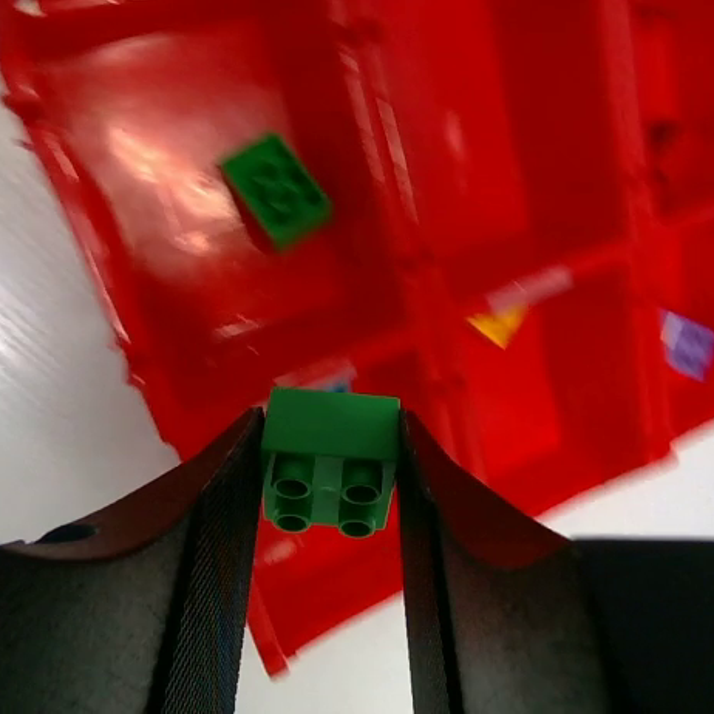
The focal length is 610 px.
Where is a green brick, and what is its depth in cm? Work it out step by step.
Pixel: (266, 173)
Edges: (246, 148), (309, 232)
Span in the image = sqrt((309 - 246)^2 + (232 - 148)^2) = 105 px
Real span ≈ 4.9 cm
Depth = focal length * real span / span in the image = 610 * 4.9 / 105 = 28.5 cm
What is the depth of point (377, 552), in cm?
35.9
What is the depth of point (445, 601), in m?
0.07
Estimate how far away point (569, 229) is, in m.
0.31
